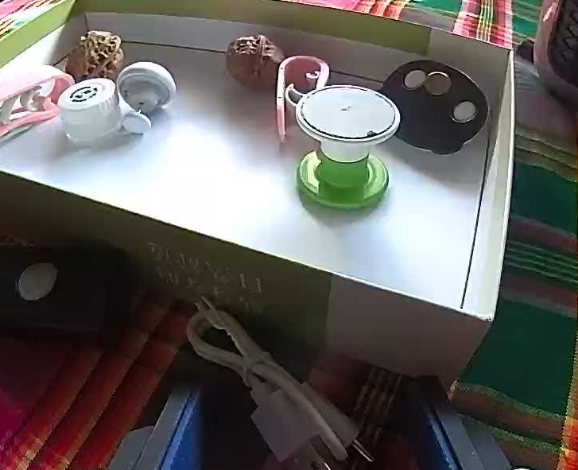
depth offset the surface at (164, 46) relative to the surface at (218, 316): 5 in
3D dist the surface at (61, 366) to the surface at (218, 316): 2 in
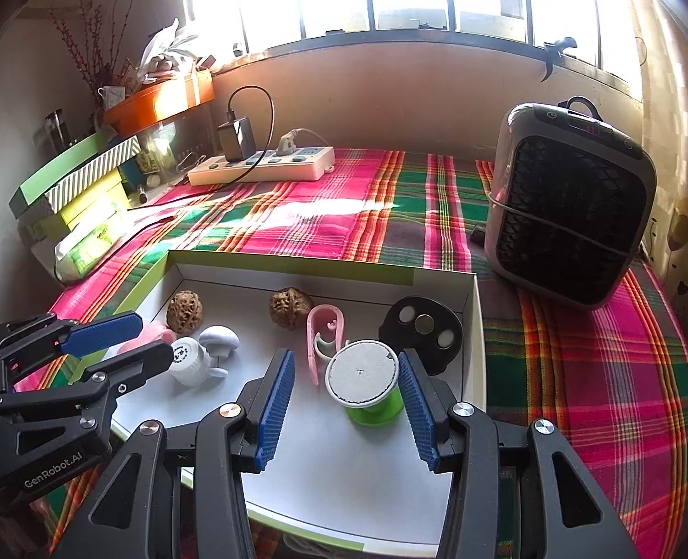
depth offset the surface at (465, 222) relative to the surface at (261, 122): -10 in
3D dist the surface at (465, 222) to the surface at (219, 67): 24 in
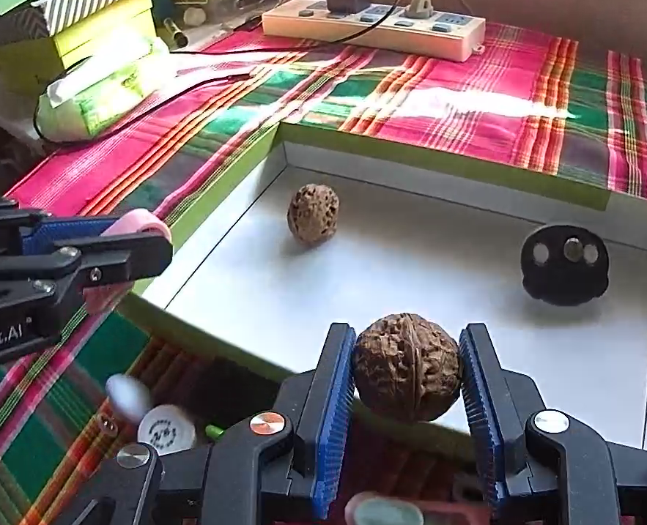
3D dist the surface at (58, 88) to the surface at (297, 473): 16 in
